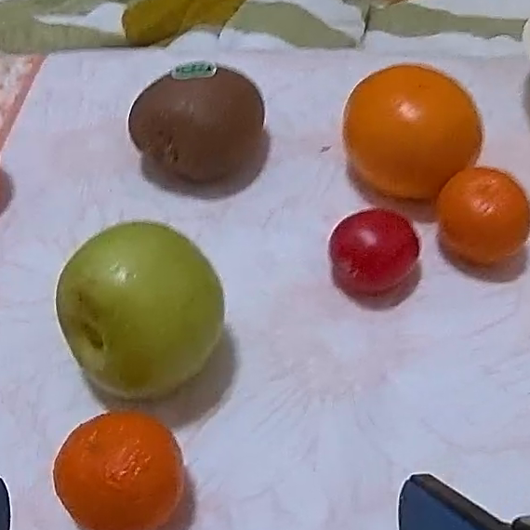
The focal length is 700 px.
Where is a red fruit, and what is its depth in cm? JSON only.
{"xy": [373, 247], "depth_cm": 23.4}
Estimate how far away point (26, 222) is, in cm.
28.4
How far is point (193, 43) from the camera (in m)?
0.651
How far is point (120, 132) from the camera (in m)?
0.320
